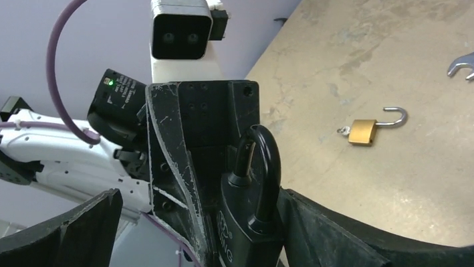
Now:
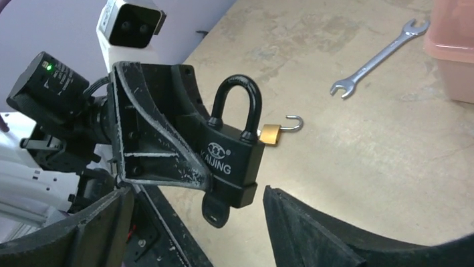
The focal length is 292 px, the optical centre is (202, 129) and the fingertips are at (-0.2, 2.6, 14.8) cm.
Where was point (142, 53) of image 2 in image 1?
[196, 65]
